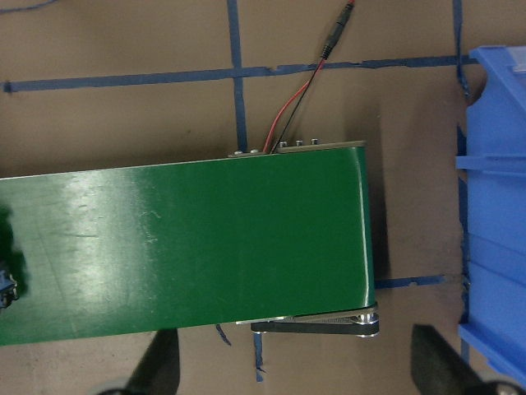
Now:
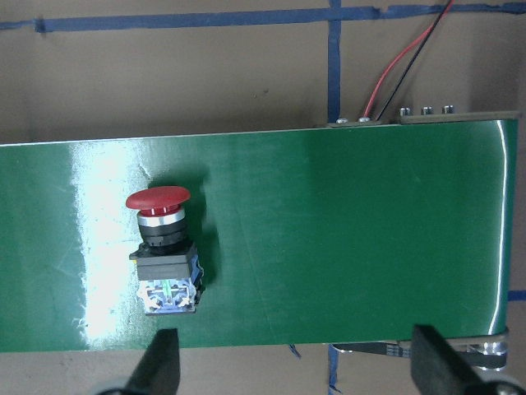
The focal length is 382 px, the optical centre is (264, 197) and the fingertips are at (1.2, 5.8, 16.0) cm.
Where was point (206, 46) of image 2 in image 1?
[140, 99]
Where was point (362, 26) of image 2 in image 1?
[259, 81]
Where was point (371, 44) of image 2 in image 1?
[266, 94]
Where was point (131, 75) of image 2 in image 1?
[80, 123]
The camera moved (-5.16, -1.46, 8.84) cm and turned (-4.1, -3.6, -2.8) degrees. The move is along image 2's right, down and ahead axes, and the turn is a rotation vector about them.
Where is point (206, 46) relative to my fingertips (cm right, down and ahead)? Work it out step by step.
Same point in image 1: (140, 99)
Lens distortion: small
With the camera's turn undone = (140, 99) rotated by (4.1, 3.6, 2.8) degrees = (169, 66)
Shift in x = 169 - 206 = -37 px
Pixels from centre = 169 - 264 = -95 px
Depth = (focal length * move right - pixels from centre * move ahead) / shift = (382 * (-5.16) - (-95) * 8.84) / (-37) = (-1971.12 - (-839.8)) / (-37) = -1131.32 / (-37) = 30.6 cm
Right of the camera = (x - centre x) * depth / focal length = (206 - 264) * 30.6 / 382 = -4.6 cm
Down from the camera = (y - centre y) * depth / focal length = (46 - 197) * 30.6 / 382 = -12.1 cm
Offset = (right, down, depth) - fingertips = (-4.6, -12.1, 30.6) - (1.2, 5.8, 16.0) = (-5.8, -17.9, 14.6) cm
Is that point where the fingertips would close? no
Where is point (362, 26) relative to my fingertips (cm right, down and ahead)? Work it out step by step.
Same point in image 1: (259, 81)
Lens distortion: small
With the camera's turn undone = (259, 81) rotated by (4.1, 3.6, 2.8) degrees = (290, 51)
Shift in x = 290 - 362 = -72 px
Pixels from centre = 290 - 264 = 26 px
Depth = (focal length * move right - pixels from centre * move ahead) / shift = (382 * (-5.16) - 26 * 8.84) / (-72) = (-1971.12 - 229.84) / (-72) = -2200.96 / (-72) = 30.6 cm
Right of the camera = (x - centre x) * depth / focal length = (362 - 264) * 30.6 / 382 = 7.9 cm
Down from the camera = (y - centre y) * depth / focal length = (26 - 197) * 30.6 / 382 = -13.7 cm
Offset = (right, down, depth) - fingertips = (7.9, -13.7, 30.6) - (1.2, 5.8, 16.0) = (6.7, -19.5, 14.6) cm
Is that point where the fingertips would close? no
